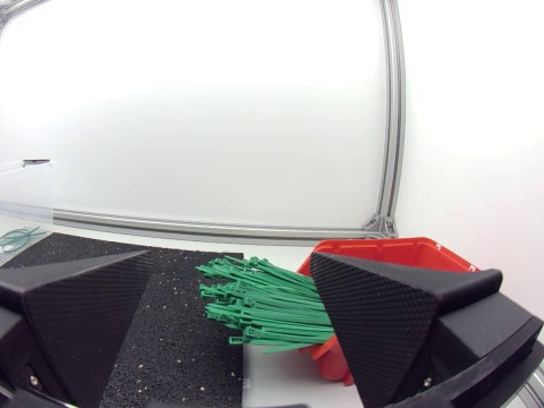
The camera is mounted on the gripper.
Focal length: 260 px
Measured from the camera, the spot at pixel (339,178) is 64.4 centimetres away.
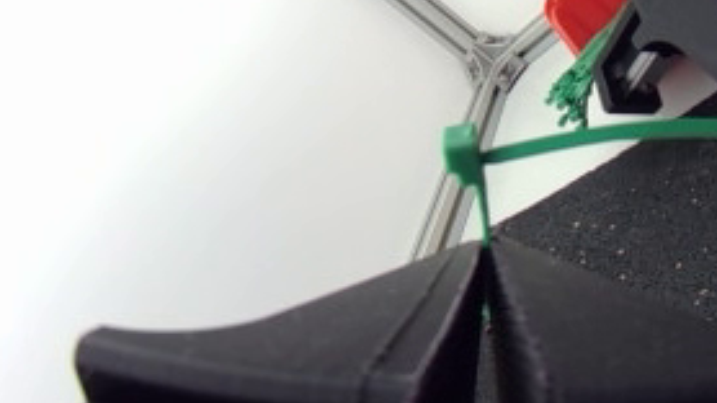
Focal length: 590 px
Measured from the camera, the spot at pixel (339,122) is 74.6 centimetres away.
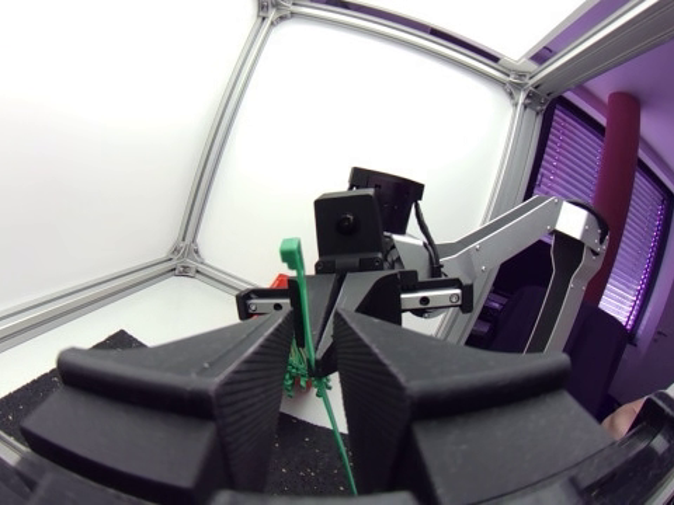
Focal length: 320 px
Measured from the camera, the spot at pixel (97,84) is 32.0 centimetres away.
